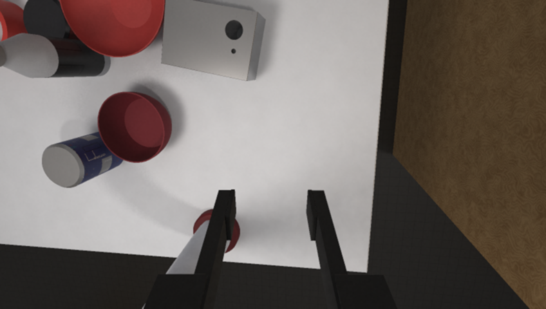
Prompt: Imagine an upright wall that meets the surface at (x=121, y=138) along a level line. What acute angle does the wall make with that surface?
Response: 20 degrees

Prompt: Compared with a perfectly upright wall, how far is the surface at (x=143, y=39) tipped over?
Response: 50 degrees

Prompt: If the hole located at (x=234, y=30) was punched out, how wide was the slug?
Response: 26 millimetres

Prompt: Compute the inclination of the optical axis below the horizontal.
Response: 72 degrees

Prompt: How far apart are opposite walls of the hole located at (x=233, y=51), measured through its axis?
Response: 7 millimetres

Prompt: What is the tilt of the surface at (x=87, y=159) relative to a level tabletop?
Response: 90 degrees

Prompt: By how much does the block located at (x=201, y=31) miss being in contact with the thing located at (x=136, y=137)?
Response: 64 millimetres

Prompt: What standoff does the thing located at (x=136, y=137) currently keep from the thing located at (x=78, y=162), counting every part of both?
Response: 10 millimetres

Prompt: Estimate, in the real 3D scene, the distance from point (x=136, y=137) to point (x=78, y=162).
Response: 110 millimetres

